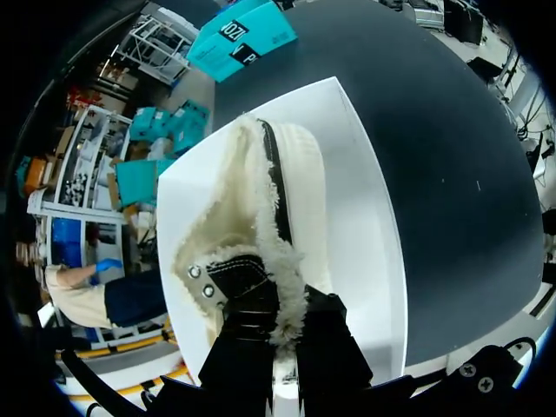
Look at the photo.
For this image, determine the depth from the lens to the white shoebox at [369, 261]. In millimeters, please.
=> 228
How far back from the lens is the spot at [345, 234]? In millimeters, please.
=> 248
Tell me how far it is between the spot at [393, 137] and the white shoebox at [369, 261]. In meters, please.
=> 0.190
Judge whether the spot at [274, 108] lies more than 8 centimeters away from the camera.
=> Yes.
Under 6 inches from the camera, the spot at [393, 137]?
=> No.
